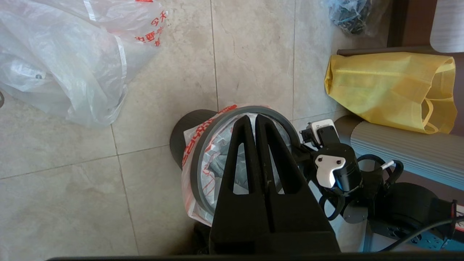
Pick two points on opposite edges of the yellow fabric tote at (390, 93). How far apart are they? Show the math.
Actual size ~ 23.8 cm
Endpoints: (388, 125), (394, 52)
Apparent size = sqrt((394 - 388)**2 + (125 - 52)**2) = 73 px
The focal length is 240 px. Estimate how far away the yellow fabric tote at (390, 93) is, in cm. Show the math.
Distance = focal length * actual size / apparent size = 240 * 23.8 / 73 = 78.2 cm
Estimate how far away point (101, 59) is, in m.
0.478
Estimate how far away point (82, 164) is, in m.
0.610
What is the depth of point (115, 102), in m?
0.553
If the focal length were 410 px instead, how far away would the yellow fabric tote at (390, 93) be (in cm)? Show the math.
Distance = focal length * actual size / apparent size = 410 * 23.8 / 73 = 133.7 cm
